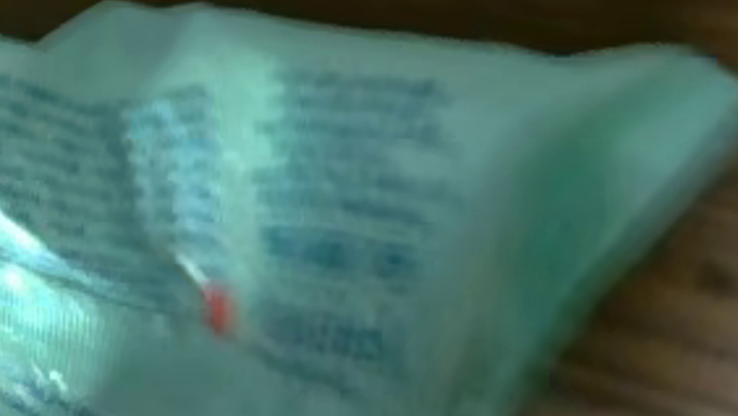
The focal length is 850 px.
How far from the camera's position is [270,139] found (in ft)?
0.266

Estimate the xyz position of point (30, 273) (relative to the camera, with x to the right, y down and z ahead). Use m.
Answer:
(-0.038, 0.007, 0.091)

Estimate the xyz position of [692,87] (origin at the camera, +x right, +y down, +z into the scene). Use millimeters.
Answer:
(28, -11, 80)

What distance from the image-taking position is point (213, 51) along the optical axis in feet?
0.274

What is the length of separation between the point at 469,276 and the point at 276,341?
2.0 cm

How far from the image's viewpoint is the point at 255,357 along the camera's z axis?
85 mm

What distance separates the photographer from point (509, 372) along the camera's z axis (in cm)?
8.4

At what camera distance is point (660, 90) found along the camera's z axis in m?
0.080

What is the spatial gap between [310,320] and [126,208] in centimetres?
2.3

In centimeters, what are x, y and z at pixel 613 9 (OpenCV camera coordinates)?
(2.2, -1.9, 8.5)

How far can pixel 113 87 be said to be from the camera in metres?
0.088

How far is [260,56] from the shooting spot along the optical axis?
3.21 inches

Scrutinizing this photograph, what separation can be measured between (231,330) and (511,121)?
0.034 meters

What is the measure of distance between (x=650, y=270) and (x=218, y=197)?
45 mm

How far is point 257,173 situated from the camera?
0.268 feet

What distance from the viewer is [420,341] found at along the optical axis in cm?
8.0
